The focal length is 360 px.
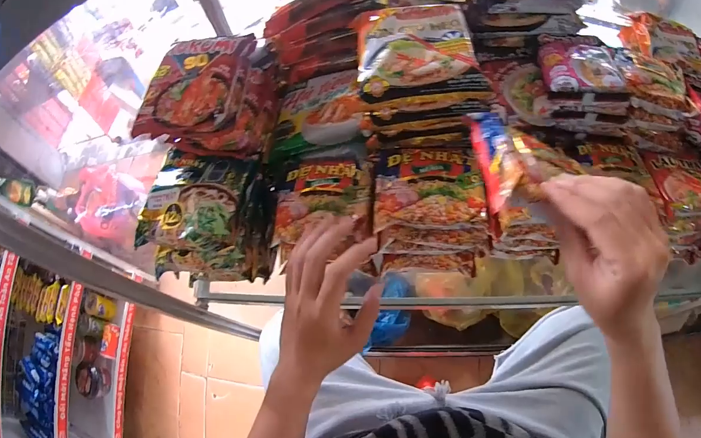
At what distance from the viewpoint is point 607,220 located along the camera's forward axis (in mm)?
197

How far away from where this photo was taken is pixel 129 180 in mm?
1376

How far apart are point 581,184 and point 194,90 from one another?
404 millimetres

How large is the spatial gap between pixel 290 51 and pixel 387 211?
0.28 meters

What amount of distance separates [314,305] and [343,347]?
0.184ft

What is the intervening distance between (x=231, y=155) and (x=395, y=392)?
16.14 inches

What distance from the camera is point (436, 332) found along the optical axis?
1269 mm

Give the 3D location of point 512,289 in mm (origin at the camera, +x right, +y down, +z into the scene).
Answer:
(433, 187, 895)

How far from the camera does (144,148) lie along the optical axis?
1.90 m

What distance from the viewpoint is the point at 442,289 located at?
892 millimetres

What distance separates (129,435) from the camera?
108.7cm

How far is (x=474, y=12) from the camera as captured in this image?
391mm

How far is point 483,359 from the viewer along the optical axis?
3.275 ft

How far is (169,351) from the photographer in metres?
1.20

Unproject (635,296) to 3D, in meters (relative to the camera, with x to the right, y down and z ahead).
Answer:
(0.190, 0.049, 0.184)

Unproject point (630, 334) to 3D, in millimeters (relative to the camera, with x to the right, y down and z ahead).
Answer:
(219, 89, 213)
